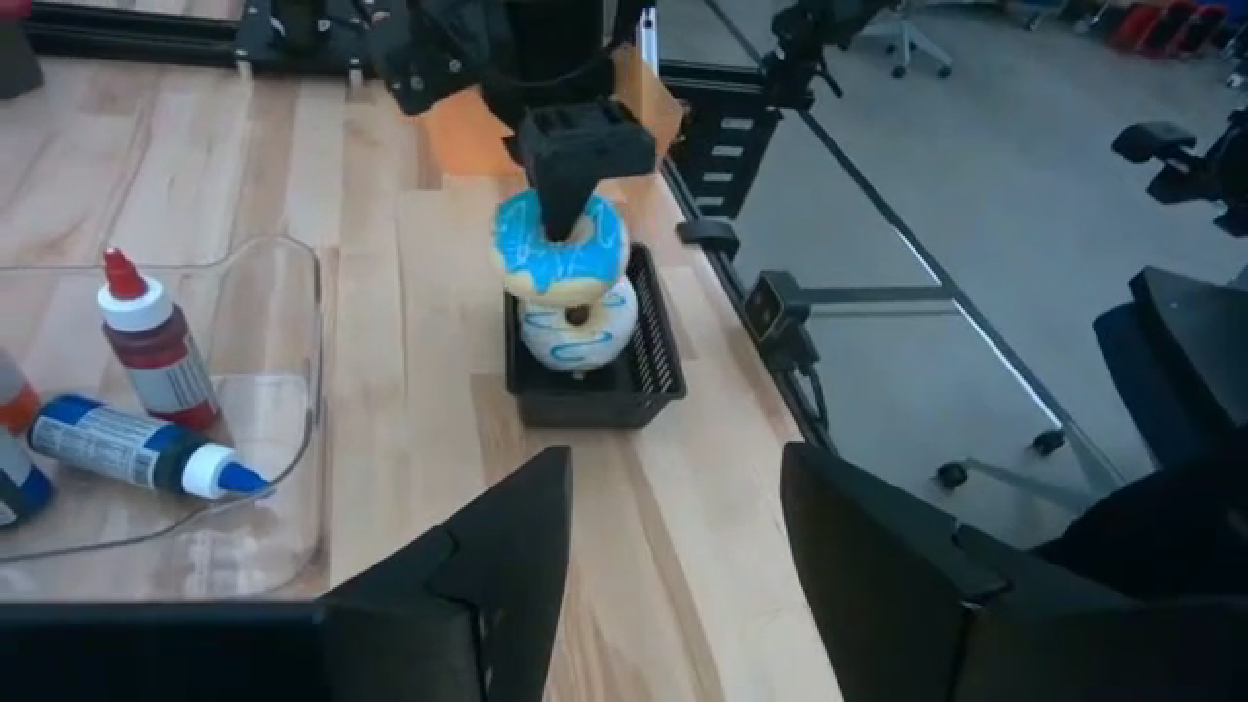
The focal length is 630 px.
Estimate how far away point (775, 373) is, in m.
0.513
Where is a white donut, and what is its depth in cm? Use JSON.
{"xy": [574, 348], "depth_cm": 41.5}
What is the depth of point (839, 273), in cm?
209.4
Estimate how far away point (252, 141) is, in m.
0.590
